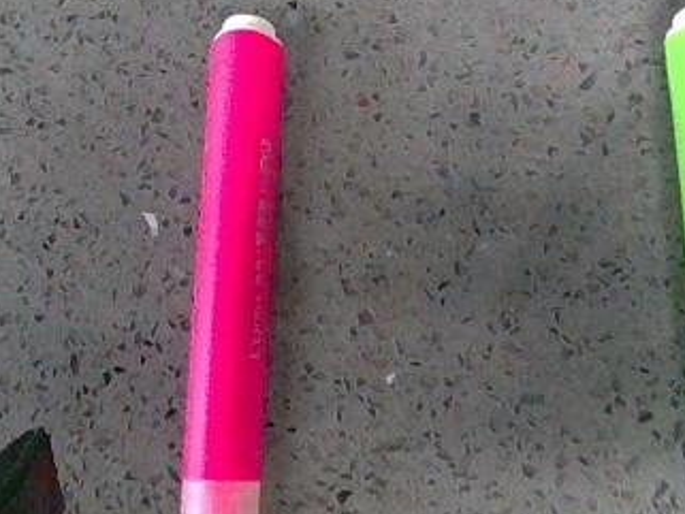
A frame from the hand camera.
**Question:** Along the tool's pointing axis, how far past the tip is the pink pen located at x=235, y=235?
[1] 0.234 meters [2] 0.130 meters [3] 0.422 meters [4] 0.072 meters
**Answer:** 4

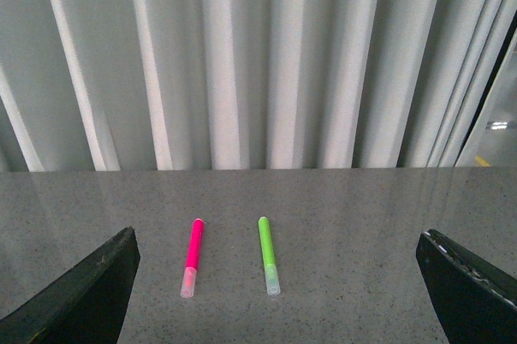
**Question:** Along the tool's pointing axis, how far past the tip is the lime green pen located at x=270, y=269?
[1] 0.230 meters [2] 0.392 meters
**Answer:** 1

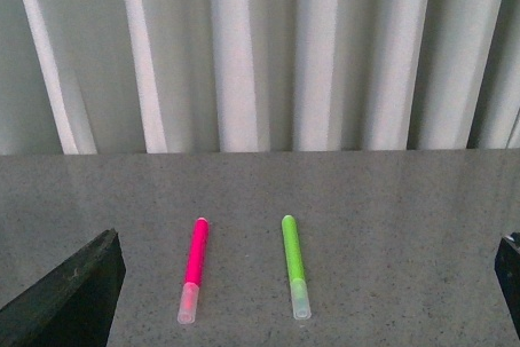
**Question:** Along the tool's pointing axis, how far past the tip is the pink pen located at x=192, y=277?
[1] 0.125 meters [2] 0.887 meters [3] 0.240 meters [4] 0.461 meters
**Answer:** 3

